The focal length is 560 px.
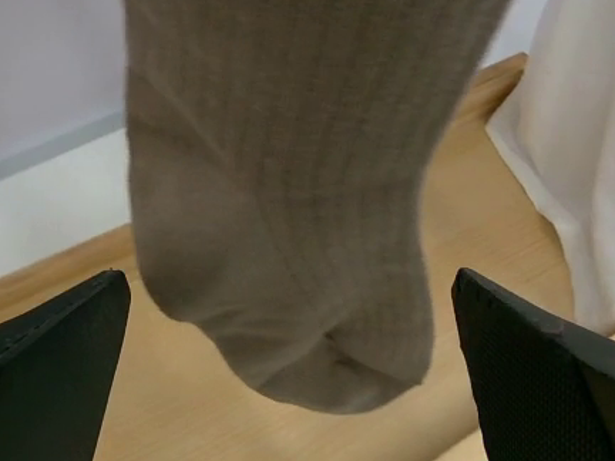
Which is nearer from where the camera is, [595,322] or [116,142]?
[595,322]

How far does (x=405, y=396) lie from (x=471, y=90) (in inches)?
9.98

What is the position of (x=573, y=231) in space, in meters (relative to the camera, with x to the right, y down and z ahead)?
(0.194, 0.000, 0.415)

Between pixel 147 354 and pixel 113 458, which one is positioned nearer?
pixel 113 458

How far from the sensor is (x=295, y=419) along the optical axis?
351mm

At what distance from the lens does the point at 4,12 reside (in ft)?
1.248

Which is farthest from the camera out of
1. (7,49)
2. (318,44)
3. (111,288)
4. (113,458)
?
(7,49)

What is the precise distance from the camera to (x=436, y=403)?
14.28 inches

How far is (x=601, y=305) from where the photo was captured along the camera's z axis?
14.96 inches

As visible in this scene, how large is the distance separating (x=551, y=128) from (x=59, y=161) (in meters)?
0.395

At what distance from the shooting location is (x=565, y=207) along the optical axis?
0.431 m

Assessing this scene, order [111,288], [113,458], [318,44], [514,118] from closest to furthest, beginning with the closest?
1. [318,44]
2. [111,288]
3. [113,458]
4. [514,118]

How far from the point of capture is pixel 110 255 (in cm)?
36.5

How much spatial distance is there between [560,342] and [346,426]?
27.5 cm

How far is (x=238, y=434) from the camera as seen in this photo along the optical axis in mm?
343

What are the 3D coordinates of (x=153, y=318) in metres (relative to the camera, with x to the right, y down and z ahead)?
(-0.107, 0.060, 0.380)

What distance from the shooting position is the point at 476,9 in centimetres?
8.9

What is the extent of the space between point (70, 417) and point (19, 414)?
0.072 ft

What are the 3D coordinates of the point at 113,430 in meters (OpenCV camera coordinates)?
(-0.120, 0.123, 0.339)

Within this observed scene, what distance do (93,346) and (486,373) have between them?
8.8cm

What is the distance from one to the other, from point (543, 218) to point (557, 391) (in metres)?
0.384

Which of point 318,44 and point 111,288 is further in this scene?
point 111,288

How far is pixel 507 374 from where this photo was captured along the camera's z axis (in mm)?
114
